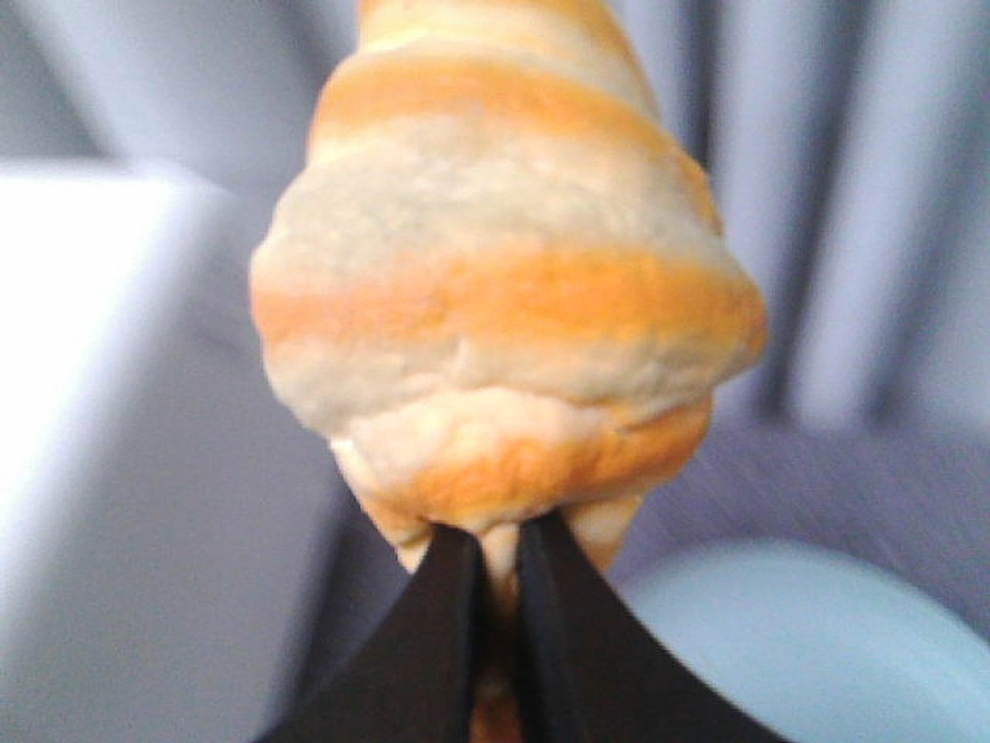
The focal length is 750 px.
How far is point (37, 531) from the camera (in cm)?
19.5
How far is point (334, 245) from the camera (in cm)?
10.0
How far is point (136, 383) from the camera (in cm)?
23.1
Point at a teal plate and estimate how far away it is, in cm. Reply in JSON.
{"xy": [822, 652], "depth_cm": 34.3}
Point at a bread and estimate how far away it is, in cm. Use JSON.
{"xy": [503, 294], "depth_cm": 9.1}
